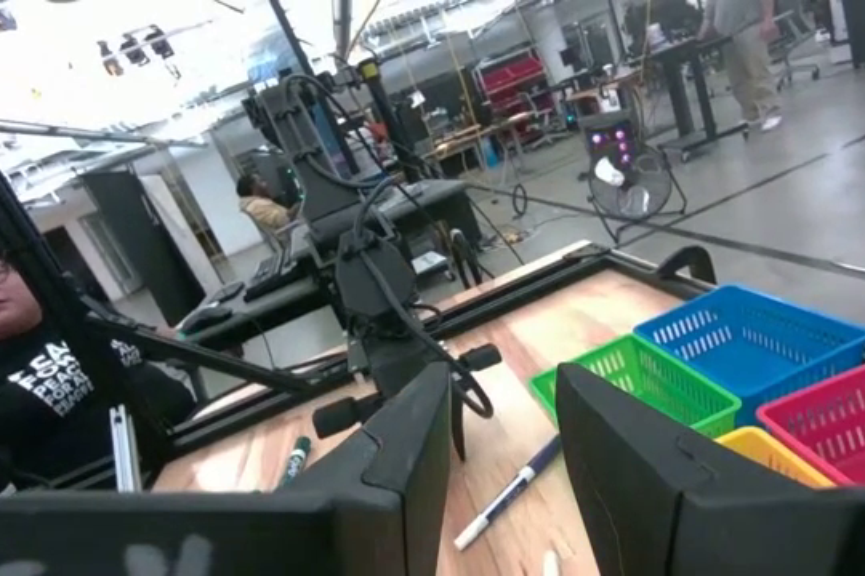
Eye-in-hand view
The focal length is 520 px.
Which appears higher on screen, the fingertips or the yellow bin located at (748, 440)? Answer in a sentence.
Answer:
The fingertips are higher in the picture.
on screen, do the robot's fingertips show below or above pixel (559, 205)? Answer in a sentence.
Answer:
In the photo, the robot's fingertips are below pixel (559, 205).
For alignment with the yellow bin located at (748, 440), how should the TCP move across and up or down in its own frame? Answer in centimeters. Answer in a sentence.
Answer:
Translate 17.6 centimetres right and 14.8 centimetres down.
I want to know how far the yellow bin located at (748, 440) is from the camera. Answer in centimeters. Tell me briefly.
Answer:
Maybe 32.6 centimetres.
